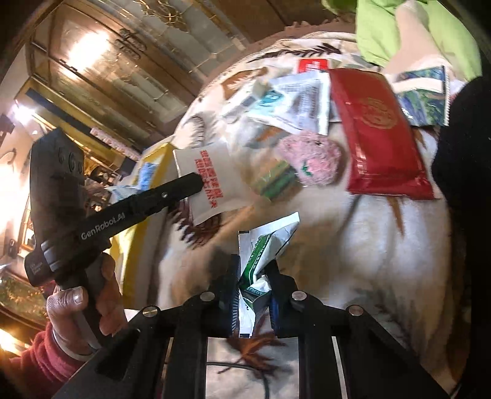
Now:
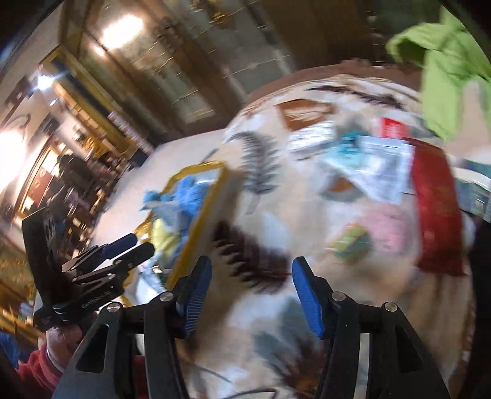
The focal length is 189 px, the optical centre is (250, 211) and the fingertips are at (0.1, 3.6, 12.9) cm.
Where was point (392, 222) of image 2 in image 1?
[310, 147]
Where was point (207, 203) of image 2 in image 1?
[153, 180]
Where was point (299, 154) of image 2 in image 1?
[229, 117]
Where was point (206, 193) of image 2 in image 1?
[153, 172]
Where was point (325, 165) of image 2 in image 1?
[249, 119]
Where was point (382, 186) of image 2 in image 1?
[302, 119]
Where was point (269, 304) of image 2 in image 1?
[198, 255]
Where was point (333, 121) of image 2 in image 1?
[259, 79]
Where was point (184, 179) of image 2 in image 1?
[143, 167]
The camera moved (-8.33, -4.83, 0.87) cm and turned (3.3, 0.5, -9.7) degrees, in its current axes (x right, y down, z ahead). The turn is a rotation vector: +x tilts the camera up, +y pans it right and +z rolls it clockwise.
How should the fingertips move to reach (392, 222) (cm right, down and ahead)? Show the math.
Match in image 1: (310, 147)
Lens distortion: too large to triangulate
Depth by eye ≈ 14.8 cm
Right of the camera ≈ 14.0 cm
Down from the camera ≈ 1.2 cm
From the fingertips = (right, down, depth) - fingertips = (14.0, 1.2, 14.8) - (0.1, 3.6, 12.9) = (13.9, -2.4, 1.9) cm
Between the fingers? no
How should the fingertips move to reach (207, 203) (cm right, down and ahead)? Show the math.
Match in image 1: (153, 180)
Lens distortion: too large to triangulate
Depth by eye ≈ 26.4 cm
Right of the camera = (x - centre x) × depth / focal length = (207 - 250) × 26.4 / 189 = -6.0 cm
Down from the camera = (y - centre y) × depth / focal length = (203 - 211) × 26.4 / 189 = -1.1 cm
From the fingertips = (right, down, depth) - fingertips = (-6.0, -1.1, 26.4) - (0.1, 3.6, 12.9) = (-6.1, -4.7, 13.5) cm
Between the fingers? no
